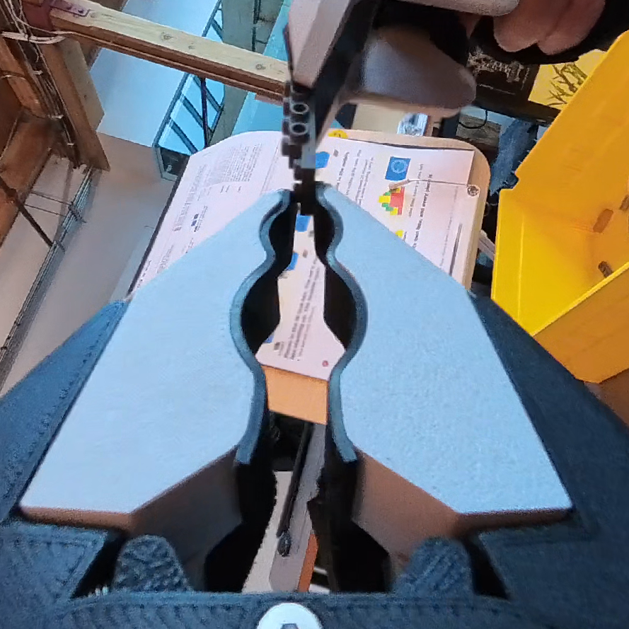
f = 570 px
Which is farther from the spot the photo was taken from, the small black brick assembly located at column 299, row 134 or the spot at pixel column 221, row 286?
Farther: the small black brick assembly located at column 299, row 134
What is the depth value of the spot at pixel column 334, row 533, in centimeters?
Roughly 57.1 cm.
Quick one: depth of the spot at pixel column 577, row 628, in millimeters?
Roughly 59 mm.
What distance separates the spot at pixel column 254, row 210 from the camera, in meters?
It's roughly 0.120 m from the lens.
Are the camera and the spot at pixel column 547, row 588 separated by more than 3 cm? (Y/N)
Y
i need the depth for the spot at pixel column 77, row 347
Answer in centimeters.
About 8.7 cm.
